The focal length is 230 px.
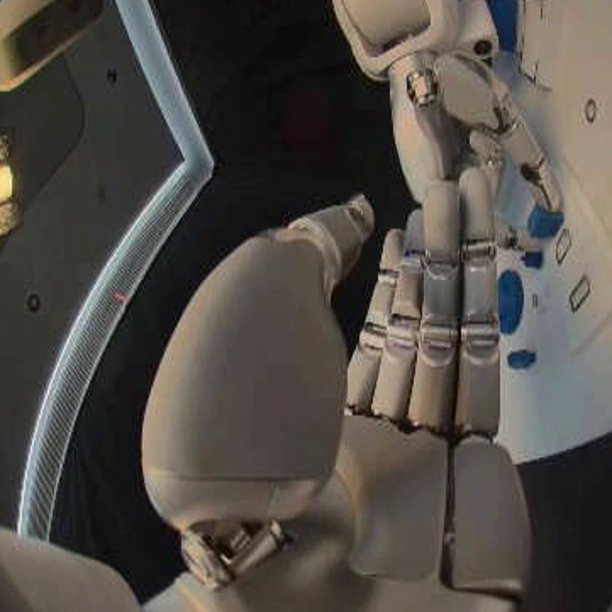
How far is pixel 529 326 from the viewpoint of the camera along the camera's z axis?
0.510 feet

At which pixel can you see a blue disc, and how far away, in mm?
(512, 299), 176 mm

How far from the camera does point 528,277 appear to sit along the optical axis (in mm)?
162

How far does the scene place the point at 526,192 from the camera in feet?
0.487

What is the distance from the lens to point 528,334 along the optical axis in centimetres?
15.8

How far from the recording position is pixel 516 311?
17.3 centimetres
